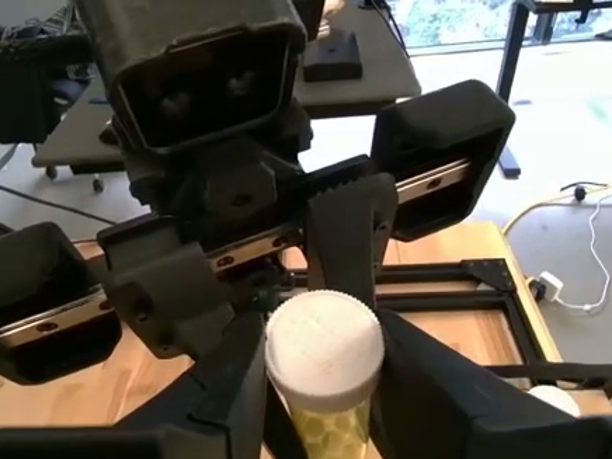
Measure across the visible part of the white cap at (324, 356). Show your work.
Real size ≈ 2.5 cm
Endpoints: (324, 291), (324, 411)
Size in the image = 411 − 291 = 120 px
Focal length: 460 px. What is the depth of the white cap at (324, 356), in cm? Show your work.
Distance = focal length × real size / size in the image = 460 × 2.5 / 120 = 9.6 cm
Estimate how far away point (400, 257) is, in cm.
68.8
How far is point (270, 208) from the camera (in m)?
0.14
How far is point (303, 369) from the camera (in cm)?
9.2
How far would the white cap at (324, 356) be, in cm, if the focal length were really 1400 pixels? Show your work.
Distance = focal length × real size / size in the image = 1400 × 2.5 / 120 = 29.2 cm
